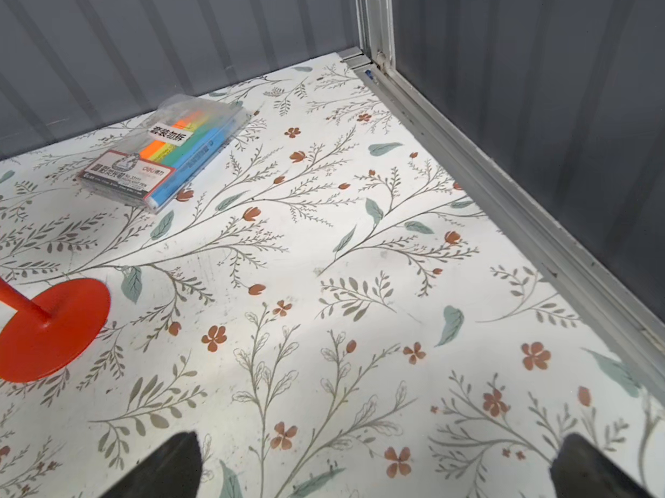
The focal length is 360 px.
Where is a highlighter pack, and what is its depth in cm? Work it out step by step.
Location: (168, 148)
Edges: (112, 198), (213, 101)
Apparent span = sqrt((213 - 112)**2 + (198 - 101)**2) = 140 px
Real span ~ 14.0 cm
Depth = focal length * real span / apparent span = 360 * 14.0 / 140 = 36.0 cm
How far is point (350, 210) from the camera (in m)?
0.294
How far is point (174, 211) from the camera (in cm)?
31.6
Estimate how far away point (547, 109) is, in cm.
28.6
